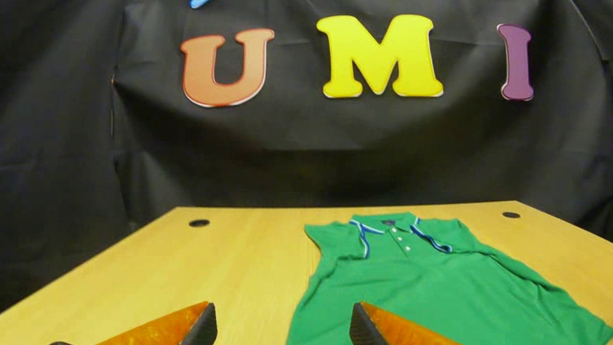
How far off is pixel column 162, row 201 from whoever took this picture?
approx. 75.2 centimeters
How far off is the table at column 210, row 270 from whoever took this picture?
approx. 39.8 centimeters
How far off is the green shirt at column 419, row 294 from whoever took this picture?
approx. 30.2 centimeters
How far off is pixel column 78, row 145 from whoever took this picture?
approx. 54.6 centimeters
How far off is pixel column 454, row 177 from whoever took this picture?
approx. 68.5 centimeters
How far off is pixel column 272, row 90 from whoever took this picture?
approx. 68.0 centimeters
